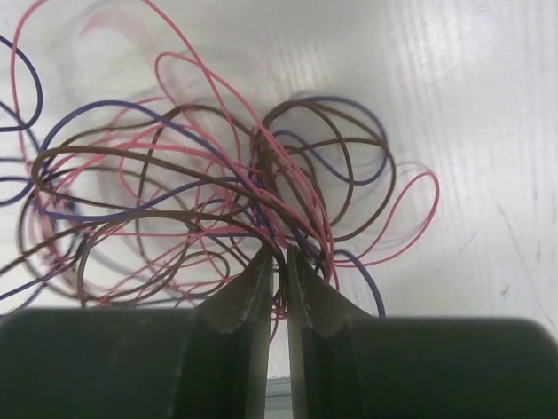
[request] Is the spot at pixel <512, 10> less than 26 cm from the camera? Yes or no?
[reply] Yes
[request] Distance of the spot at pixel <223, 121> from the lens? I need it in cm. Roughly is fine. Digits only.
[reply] 16
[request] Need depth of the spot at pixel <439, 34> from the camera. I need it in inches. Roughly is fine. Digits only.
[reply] 5
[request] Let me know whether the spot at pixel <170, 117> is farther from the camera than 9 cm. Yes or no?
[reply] Yes
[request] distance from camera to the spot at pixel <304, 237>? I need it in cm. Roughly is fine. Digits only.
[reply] 17
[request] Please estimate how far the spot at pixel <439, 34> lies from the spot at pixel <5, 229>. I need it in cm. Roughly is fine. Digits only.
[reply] 26
